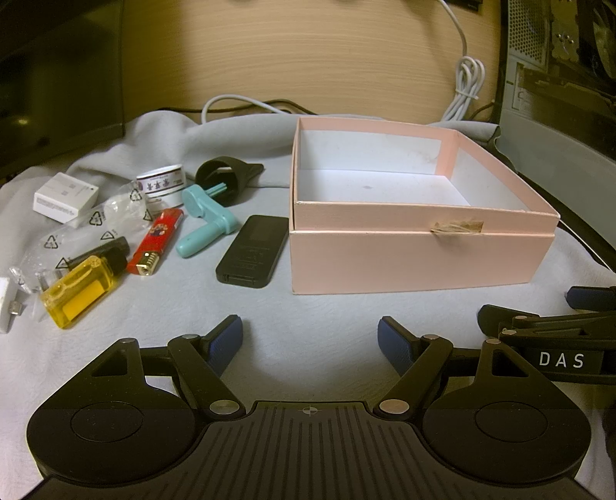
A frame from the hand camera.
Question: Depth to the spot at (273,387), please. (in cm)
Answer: 13.5

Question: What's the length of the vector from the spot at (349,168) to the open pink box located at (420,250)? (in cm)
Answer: 19.8

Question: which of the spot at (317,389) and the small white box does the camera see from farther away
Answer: small white box

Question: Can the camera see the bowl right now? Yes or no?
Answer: No.

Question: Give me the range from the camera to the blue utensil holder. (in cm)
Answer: No blue utensil holder visible.

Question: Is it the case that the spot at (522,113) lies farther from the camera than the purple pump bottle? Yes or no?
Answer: No purple pump bottle in view.

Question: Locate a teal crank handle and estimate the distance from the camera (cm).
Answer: (208,238), 22.4 centimeters

